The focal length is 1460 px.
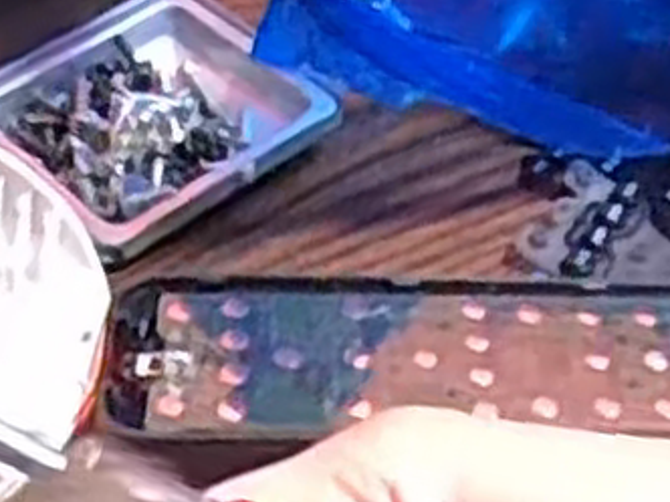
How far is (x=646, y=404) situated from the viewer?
28.6 centimetres

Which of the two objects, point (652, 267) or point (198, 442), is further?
point (652, 267)

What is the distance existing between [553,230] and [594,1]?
0.062 metres

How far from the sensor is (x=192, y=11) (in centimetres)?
38.4

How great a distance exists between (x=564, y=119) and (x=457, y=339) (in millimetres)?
70

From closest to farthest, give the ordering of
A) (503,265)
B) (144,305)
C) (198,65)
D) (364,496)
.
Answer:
(364,496) → (144,305) → (503,265) → (198,65)

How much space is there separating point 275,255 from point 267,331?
4.1cm

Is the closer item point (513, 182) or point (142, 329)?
point (142, 329)

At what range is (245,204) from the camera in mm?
345

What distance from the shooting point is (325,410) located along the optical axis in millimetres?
283

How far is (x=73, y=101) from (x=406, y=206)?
0.283 ft

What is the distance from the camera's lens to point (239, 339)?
294mm

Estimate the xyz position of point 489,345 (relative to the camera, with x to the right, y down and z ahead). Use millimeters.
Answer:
(31, 19, 296)

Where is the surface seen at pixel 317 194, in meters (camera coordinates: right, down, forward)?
(-0.004, -0.014, 0.353)

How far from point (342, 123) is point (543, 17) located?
2.29 inches

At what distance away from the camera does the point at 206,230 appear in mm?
337

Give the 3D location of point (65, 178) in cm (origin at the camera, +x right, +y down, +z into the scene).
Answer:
(-6.2, -1.7, 34.2)

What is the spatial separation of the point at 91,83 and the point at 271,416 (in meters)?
0.123

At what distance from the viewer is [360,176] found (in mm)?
358

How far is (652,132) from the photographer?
34.6 centimetres

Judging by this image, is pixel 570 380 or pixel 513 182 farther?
pixel 513 182

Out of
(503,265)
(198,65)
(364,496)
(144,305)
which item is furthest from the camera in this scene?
(198,65)

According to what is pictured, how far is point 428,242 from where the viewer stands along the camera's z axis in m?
0.342
